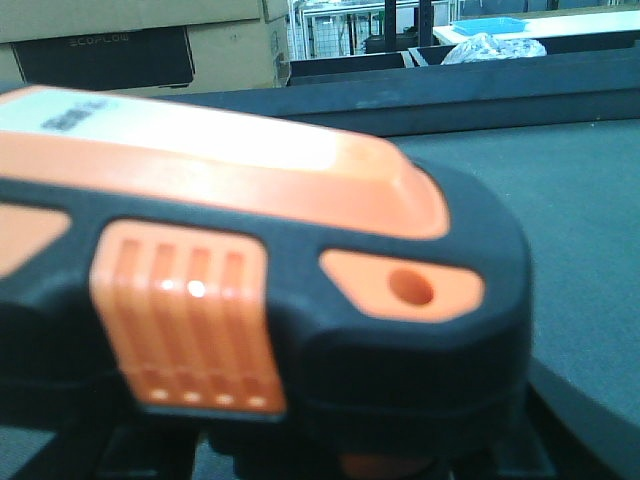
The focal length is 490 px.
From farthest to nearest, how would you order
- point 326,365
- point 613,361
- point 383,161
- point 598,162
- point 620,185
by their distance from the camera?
1. point 598,162
2. point 620,185
3. point 613,361
4. point 383,161
5. point 326,365

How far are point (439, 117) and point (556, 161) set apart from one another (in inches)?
6.75

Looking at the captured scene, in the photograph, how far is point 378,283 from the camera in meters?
0.062

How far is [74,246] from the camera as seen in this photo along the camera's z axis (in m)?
0.061

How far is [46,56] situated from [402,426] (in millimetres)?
782

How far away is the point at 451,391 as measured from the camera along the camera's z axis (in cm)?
6.0

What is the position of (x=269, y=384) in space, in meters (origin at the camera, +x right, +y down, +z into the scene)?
(-0.007, 0.021, 0.064)

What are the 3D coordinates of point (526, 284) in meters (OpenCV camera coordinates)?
(0.026, 0.008, 0.063)

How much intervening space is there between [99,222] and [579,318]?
32.1 centimetres

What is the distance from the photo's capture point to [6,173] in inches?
2.62

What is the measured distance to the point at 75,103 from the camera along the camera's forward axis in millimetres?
89

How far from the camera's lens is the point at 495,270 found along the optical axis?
0.064 meters

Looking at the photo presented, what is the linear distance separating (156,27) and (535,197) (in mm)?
523

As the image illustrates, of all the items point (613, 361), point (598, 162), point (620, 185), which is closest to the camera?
point (613, 361)

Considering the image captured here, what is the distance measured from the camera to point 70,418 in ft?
0.221

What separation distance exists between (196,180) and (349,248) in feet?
0.077

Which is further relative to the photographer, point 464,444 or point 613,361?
point 613,361

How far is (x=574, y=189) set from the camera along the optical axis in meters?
0.482

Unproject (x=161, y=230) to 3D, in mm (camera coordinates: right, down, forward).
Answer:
(-20, 1, 63)

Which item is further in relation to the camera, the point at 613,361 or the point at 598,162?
the point at 598,162

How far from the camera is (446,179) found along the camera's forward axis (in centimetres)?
8.2

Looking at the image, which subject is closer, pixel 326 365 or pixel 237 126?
pixel 326 365
